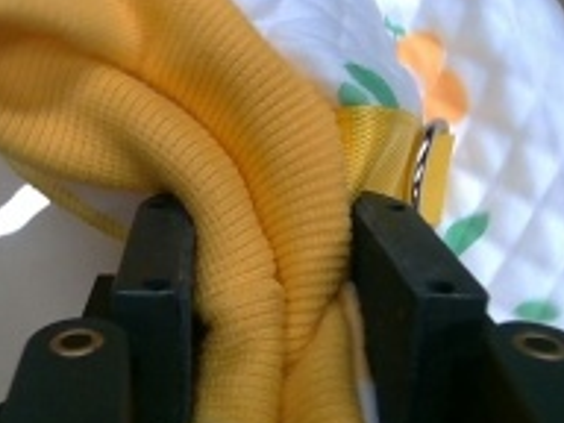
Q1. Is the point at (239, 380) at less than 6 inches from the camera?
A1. Yep.

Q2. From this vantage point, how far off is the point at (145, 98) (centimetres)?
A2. Roughly 9.3 centimetres from the viewpoint.

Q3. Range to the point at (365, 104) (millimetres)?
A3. The point at (365, 104) sits about 111 millimetres away.

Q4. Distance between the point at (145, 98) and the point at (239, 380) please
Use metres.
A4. About 0.043 metres apart.

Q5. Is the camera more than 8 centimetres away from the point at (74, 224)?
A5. Yep.

